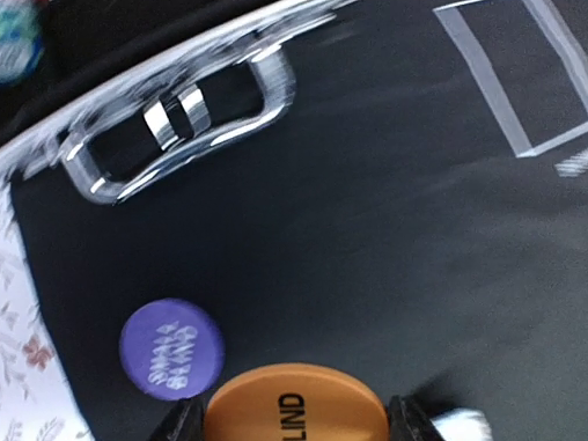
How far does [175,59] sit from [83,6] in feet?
0.298

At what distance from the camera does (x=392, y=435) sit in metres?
0.073

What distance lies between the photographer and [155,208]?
0.576 ft

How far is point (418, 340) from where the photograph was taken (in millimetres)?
170

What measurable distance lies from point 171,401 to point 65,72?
0.175m

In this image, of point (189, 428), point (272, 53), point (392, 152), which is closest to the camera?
point (189, 428)

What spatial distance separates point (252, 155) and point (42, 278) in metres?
0.125

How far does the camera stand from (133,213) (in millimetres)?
175

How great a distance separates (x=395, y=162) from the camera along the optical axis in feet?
0.586

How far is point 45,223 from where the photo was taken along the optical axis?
175 mm

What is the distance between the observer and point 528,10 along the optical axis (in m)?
0.190

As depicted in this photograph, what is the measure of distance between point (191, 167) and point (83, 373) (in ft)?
0.380

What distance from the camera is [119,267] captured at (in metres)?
0.173

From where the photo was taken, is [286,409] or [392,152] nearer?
[286,409]

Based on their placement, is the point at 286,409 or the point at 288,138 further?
the point at 288,138

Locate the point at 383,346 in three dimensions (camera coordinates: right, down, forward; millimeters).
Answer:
(41, 57, 169)

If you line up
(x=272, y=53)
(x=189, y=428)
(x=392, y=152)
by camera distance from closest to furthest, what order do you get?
(x=189, y=428) → (x=272, y=53) → (x=392, y=152)

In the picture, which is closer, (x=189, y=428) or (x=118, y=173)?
(x=189, y=428)

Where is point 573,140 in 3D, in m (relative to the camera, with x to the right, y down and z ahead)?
(0.157, -0.045, 0.181)

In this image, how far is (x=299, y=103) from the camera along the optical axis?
7.13 inches

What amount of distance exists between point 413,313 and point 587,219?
0.378ft

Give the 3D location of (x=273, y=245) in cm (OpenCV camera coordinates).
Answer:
(-0.9, 1.1, 17.4)

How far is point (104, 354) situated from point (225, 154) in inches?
4.44
